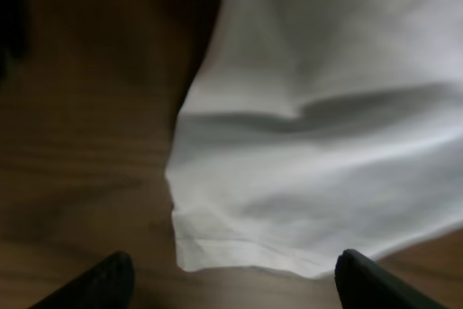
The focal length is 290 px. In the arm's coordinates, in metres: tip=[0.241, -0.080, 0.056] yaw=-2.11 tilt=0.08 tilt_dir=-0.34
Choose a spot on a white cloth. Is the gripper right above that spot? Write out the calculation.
White cloth: at (348, 144)
Going straight down, the gripper lands at: (236, 178)
Gap right in the image ≈ 0.057 m
Gap up in the image ≈ 0.021 m
Image right, in the arm's axes = (cos(yaw), sin(yaw)) = (cos(-2.11), sin(-2.11)) = (-0.513, -0.858)
Image up, in the arm's axes = (-sin(yaw), cos(yaw)) = (0.858, -0.513)
Move = gap right * image right + gap up * image up = 0.057 * (-0.513, -0.858) + 0.021 * (0.858, -0.513) = (-0.011, -0.060) m
New position = tip + move = (0.241, -0.080) + (-0.011, -0.060) = (0.230, -0.140) m
Length of the move = sqrt((-0.011)^2 + (-0.060)^2) = 0.061 m
Lined up (within 0.02 m)? 0.061 >= 0.02, so no
